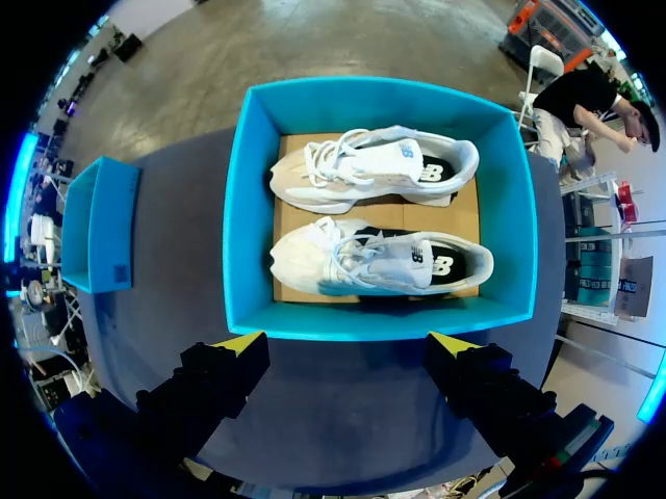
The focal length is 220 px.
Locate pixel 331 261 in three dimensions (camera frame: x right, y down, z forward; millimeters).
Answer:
(-18, 7, 252)

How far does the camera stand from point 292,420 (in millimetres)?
343

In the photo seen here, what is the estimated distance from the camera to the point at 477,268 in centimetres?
24.6

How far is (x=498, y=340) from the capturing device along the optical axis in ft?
1.130

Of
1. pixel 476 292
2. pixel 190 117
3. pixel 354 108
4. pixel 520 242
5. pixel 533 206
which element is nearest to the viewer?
pixel 533 206

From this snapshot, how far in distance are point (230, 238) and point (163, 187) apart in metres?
0.339

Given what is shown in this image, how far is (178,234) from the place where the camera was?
0.339m

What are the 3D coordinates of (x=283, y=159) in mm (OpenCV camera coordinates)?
(-88, -133, 275)

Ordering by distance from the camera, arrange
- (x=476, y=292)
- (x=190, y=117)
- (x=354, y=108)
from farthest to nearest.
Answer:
1. (x=190, y=117)
2. (x=476, y=292)
3. (x=354, y=108)

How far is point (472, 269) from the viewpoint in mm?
260

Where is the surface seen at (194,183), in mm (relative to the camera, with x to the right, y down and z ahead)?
(-302, -142, 338)

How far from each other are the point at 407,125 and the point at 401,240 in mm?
204

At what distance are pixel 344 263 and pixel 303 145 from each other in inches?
8.75

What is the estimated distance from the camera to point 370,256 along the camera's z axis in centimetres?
24.2

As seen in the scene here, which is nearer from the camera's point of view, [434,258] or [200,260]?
[434,258]

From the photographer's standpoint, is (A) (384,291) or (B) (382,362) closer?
(A) (384,291)

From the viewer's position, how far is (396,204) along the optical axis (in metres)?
0.338

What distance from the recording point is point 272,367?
0.343 m

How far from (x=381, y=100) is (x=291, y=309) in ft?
1.037

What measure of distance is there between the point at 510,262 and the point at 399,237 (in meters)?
0.184

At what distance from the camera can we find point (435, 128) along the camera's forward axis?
0.296 meters

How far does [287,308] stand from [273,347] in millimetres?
105

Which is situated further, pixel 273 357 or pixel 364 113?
pixel 273 357
